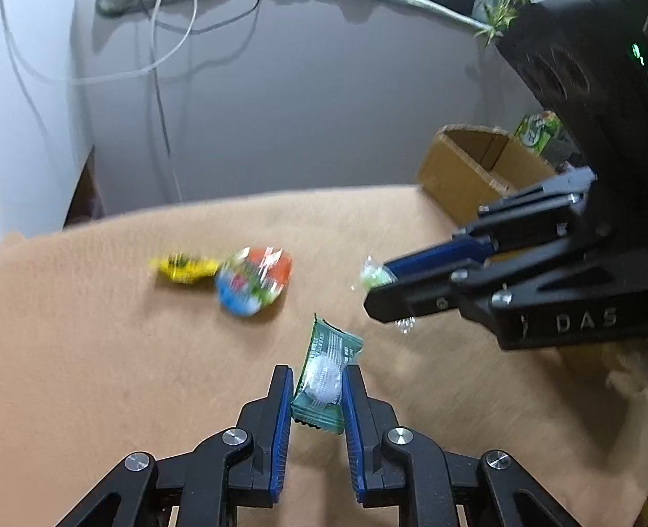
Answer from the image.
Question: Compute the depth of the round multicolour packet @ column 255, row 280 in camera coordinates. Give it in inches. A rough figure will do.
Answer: 7 in

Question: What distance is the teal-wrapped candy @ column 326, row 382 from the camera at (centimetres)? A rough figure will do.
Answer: 11 cm

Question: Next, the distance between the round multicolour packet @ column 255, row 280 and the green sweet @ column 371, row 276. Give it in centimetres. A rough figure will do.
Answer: 7 cm

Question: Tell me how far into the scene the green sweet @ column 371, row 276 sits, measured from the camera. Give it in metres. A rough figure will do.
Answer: 0.17 m

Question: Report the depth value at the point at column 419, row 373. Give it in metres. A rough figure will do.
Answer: 0.18 m

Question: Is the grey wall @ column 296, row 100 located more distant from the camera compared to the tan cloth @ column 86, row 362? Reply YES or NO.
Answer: YES

